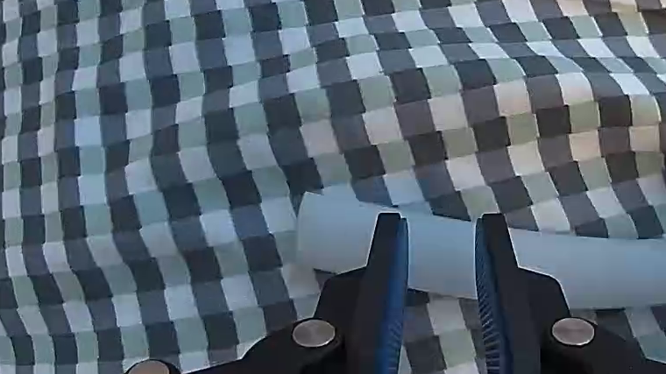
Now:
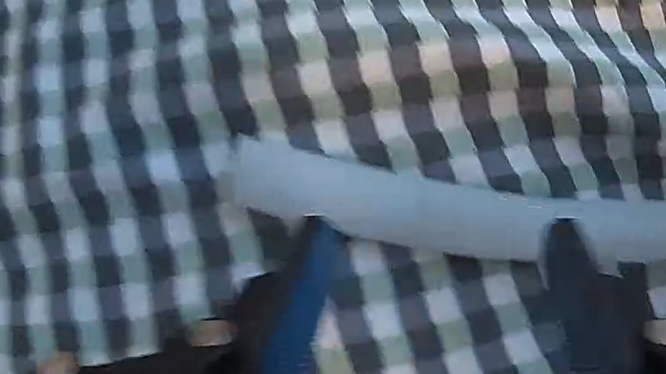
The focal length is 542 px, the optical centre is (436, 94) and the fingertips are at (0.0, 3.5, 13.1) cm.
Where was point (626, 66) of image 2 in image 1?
out of view
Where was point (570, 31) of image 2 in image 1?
[649, 60]
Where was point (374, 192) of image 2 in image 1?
[452, 245]
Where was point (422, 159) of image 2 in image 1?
[501, 207]
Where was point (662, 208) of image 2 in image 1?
out of view
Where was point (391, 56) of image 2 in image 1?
[464, 98]
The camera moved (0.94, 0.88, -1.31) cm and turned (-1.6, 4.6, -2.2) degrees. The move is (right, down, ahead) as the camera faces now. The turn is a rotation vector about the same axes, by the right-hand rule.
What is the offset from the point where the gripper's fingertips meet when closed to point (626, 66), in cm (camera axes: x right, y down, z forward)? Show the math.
Match in image 1: out of view, so can't triangulate
Depth ≈ 17.7 cm
Right of the camera ≈ 6.5 cm
Down from the camera ≈ -1.0 cm
Offset = (right, down, depth) − fingertips = (6.5, -1.0, 17.7) − (0.0, 3.5, 13.1) = (6.5, -4.5, 4.6) cm
Would the fingertips close on that exact spot? no
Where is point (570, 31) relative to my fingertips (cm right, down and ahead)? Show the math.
Match in image 1: (649, 60)
Lens distortion: too large to triangulate
Depth ≈ 18.6 cm
Right of the camera ≈ 4.8 cm
Down from the camera ≈ -2.2 cm
Offset = (right, down, depth) − fingertips = (4.8, -2.2, 18.6) − (0.0, 3.5, 13.1) = (4.8, -5.7, 5.5) cm
Would the fingertips close on that exact spot? no
